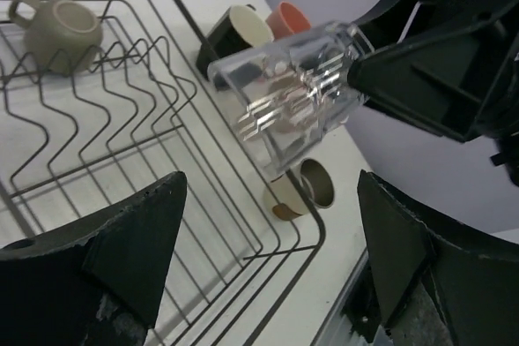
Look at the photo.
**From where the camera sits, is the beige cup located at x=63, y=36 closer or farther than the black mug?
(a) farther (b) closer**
b

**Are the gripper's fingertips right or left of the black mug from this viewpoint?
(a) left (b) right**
b

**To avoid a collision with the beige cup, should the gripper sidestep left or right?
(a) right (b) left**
a

